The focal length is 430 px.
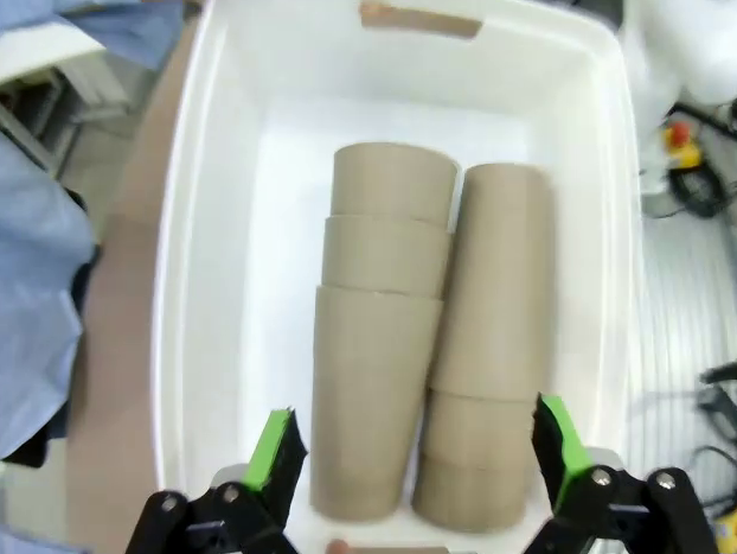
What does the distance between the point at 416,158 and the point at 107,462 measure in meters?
0.49

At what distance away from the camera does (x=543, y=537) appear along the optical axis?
0.07 m

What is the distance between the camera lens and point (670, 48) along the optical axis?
0.39 meters

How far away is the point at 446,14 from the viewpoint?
23.5cm

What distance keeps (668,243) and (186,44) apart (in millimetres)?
950

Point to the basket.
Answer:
(218,230)

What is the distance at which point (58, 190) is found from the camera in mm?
437

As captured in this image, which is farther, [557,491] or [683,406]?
[683,406]

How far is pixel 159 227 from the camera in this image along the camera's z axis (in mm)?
523

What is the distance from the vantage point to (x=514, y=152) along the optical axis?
0.33 m

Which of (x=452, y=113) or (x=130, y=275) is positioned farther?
(x=130, y=275)

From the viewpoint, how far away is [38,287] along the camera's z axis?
1.326 feet

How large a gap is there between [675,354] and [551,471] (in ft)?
2.22

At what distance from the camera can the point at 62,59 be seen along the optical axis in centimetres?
69.2

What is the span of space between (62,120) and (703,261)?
2584mm

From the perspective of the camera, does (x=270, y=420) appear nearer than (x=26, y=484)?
Yes

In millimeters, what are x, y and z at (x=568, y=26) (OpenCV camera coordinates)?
(129, -163, 225)

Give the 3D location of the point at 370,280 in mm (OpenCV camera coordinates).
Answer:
(1, 2, 235)
